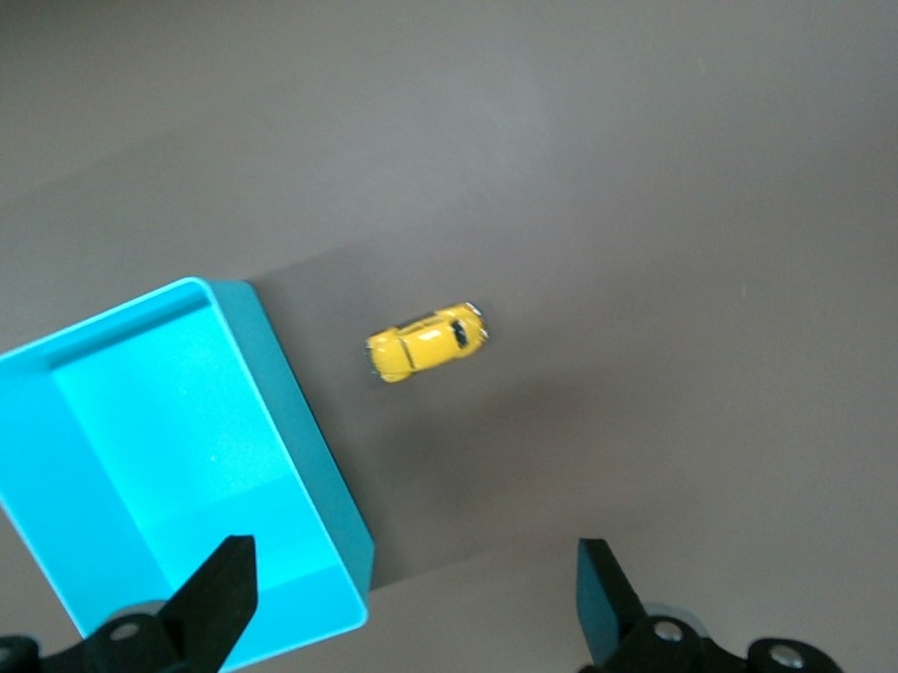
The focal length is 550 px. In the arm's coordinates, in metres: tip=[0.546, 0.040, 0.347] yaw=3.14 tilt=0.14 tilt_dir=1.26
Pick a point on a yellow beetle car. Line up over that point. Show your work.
Yellow beetle car: pixel (451, 332)
Where the gripper would land: (455, 340)
Error right in the picture ≈ -0.003 m
Error up in the picture ≈ 0.006 m
Picture right, in the arm's axes = (cos(yaw), sin(yaw)) = (cos(3.14), sin(3.14)) = (-1.000, 0.002)
Picture up, in the arm's axes = (-sin(yaw), cos(yaw)) = (-0.002, -1.000)
Move = error right × picture right + error up × picture up = -0.003 × (-1.000, 0.002) + 0.006 × (-0.002, -1.000) = (0.003, -0.006) m
Target = tip + move = (0.546, 0.040) + (0.003, -0.006) = (0.549, 0.034) m
Distance to move = √(0.003² + (-0.006)²) = 0.007 m
Lined up already (within 0.02 m)? 0.007 < 0.02, so yes
